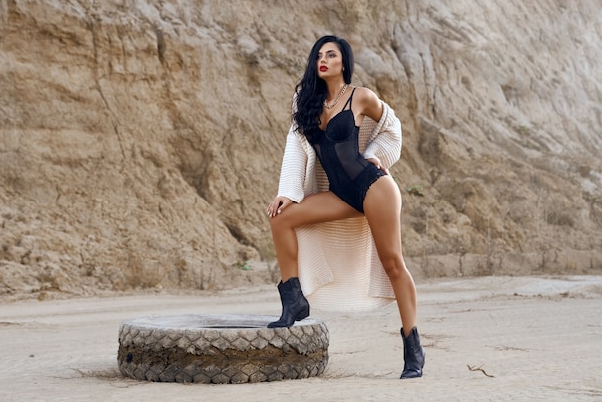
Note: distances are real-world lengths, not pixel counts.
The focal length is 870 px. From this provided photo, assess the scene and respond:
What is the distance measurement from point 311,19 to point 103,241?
9604 mm

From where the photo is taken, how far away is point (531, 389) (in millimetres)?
5161

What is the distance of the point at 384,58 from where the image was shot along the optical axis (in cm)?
2262

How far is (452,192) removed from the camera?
68.2ft

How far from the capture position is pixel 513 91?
2652cm

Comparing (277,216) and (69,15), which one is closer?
(277,216)

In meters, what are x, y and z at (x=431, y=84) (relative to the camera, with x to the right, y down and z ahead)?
(3.53, -3.15, 23.50)

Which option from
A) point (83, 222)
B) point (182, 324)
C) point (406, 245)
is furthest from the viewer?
point (406, 245)

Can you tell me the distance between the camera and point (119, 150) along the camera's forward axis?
17.2 m

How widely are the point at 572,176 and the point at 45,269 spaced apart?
49.2 ft

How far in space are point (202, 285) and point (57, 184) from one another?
386 cm

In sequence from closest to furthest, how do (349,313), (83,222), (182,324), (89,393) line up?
(89,393), (182,324), (349,313), (83,222)

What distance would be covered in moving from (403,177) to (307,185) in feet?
49.0

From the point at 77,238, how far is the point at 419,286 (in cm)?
598

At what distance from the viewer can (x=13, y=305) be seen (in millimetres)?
12100

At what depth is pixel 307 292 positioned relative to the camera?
600 centimetres

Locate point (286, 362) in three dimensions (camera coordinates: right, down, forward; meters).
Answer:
(-0.10, 1.09, 5.85)

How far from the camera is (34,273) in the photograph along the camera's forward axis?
44.7 feet

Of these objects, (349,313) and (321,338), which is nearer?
(321,338)

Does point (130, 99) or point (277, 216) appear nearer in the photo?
point (277, 216)

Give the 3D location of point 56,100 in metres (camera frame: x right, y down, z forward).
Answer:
(-4.77, -1.97, 16.98)

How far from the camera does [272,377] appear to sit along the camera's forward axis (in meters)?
5.79

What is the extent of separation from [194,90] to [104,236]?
15.4ft
